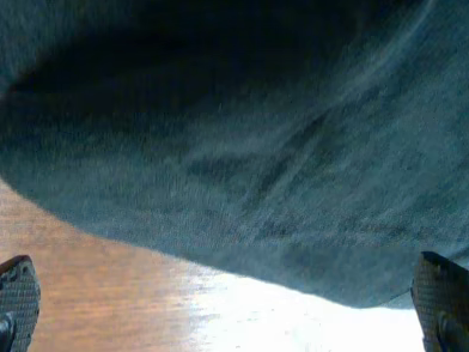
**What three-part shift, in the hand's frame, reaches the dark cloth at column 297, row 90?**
I'd say 18 millimeters to the right, 41 millimeters up and 20 millimeters forward.

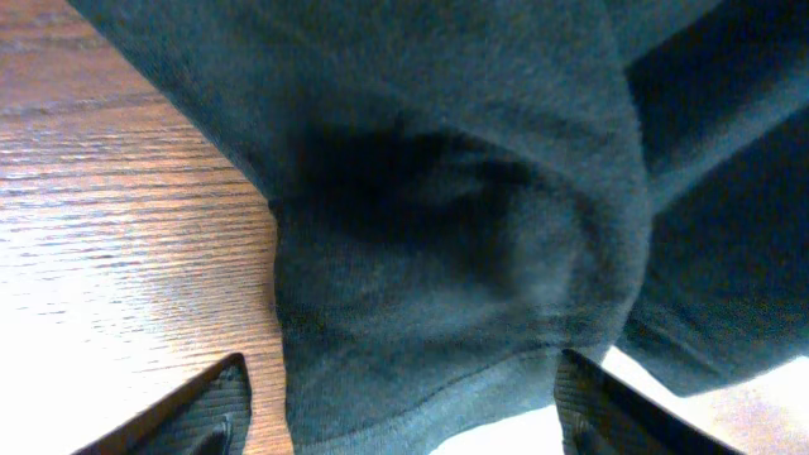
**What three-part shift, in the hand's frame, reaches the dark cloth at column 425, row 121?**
I'd say 5 millimeters to the right, 55 millimeters up and 13 millimeters forward.

